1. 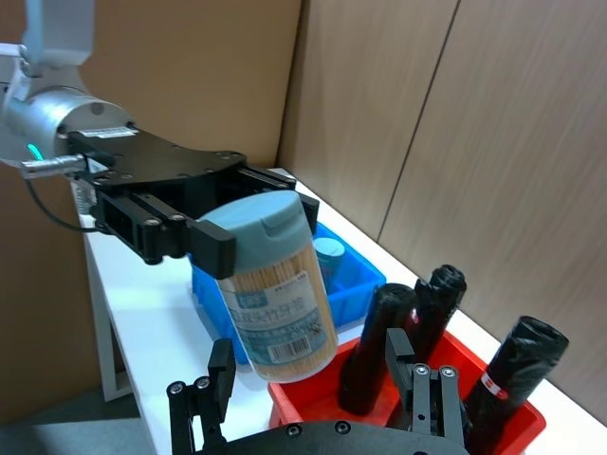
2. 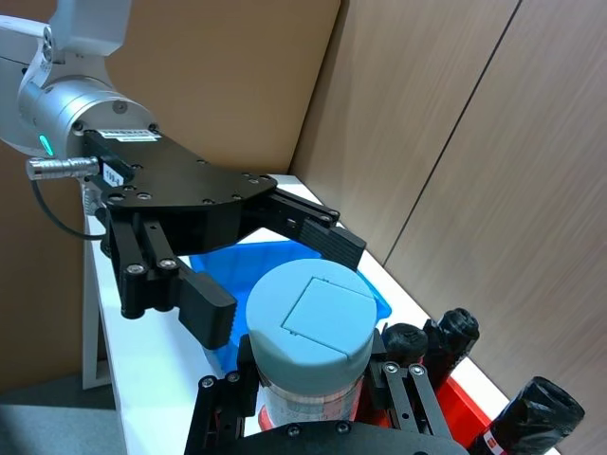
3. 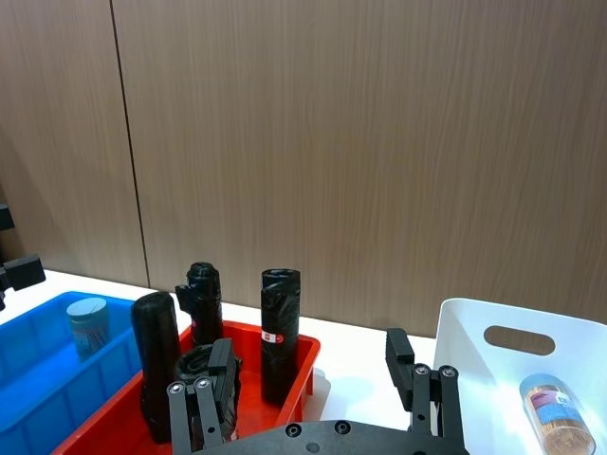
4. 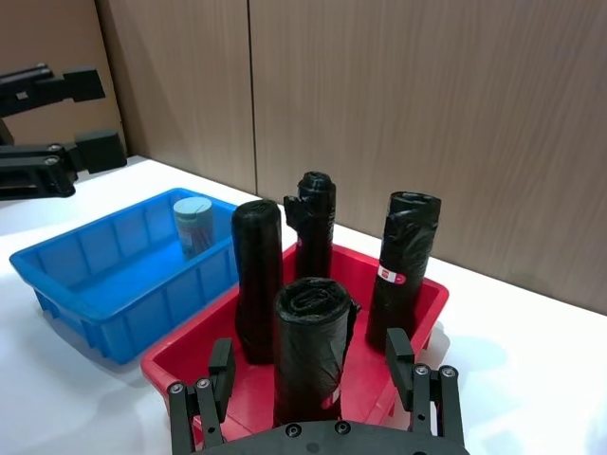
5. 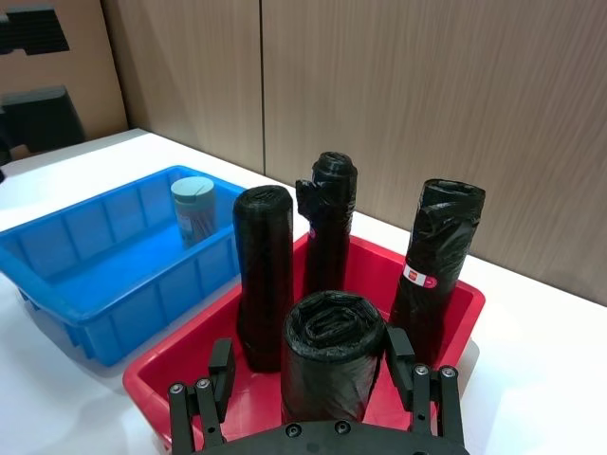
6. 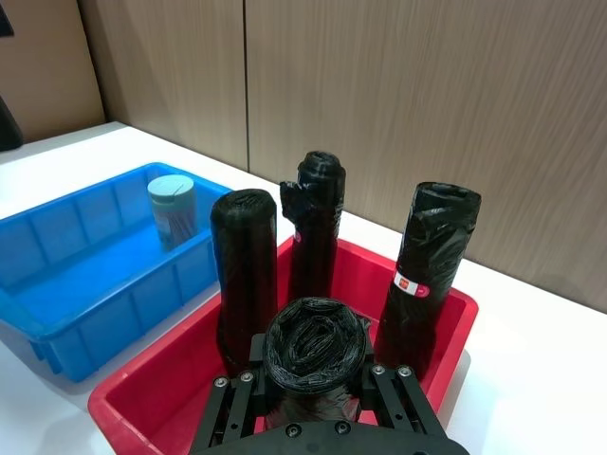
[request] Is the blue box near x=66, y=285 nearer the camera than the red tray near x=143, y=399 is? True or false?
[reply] false
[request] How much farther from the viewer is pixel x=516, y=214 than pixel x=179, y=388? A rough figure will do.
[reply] Around 14 cm, I think.
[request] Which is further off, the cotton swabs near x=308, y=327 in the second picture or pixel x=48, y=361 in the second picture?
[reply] Farther: pixel x=48, y=361 in the second picture
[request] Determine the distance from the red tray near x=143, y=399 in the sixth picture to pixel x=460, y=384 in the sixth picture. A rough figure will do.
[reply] Best guess: 26 cm.
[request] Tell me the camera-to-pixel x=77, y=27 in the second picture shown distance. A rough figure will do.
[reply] 20 cm from the camera.
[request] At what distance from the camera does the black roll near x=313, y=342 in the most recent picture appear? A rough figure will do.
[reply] Depth: 14 cm.
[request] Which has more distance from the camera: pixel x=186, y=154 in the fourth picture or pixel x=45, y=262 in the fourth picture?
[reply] Pixel x=186, y=154 in the fourth picture is the more distant one.
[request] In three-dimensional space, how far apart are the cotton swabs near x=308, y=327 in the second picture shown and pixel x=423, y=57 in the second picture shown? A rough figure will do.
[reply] Somewhere around 64 cm.
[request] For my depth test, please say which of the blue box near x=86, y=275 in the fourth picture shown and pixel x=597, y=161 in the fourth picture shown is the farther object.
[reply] The blue box near x=86, y=275 in the fourth picture shown, it's more distant.
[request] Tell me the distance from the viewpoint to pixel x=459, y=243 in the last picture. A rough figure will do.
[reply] It's roughly 26 cm from the lens.
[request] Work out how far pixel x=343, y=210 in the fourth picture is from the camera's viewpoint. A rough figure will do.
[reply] Roughly 61 cm from the viewpoint.
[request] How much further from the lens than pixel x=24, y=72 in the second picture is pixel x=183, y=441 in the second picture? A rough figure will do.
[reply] About 12 cm.
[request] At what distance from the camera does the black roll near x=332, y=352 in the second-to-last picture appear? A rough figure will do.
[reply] It's roughly 15 cm from the lens.
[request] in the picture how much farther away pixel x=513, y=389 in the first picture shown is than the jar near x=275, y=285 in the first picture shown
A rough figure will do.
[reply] Pixel x=513, y=389 in the first picture shown is 20 cm farther back.
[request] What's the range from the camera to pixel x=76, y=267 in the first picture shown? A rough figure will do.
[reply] 79 cm, roughly.
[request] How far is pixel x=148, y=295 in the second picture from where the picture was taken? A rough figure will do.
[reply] Estimated at 12 cm.
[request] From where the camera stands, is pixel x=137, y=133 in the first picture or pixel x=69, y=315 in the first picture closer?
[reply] That's pixel x=137, y=133 in the first picture.
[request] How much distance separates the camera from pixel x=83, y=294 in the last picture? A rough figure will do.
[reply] Depth: 38 cm.
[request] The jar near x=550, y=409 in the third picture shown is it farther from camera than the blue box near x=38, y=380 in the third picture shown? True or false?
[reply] false
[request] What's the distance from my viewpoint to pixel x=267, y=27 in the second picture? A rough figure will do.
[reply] 74 cm from the camera.
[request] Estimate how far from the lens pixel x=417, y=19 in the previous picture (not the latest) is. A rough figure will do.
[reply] The depth is 40 cm.
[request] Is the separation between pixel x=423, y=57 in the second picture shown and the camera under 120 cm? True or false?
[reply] true
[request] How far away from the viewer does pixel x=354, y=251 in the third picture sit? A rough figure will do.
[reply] Estimated at 59 cm.
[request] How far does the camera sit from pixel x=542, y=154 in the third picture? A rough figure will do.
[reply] Somewhere near 47 cm.
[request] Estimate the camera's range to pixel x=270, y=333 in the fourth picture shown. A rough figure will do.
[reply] 35 cm or so.
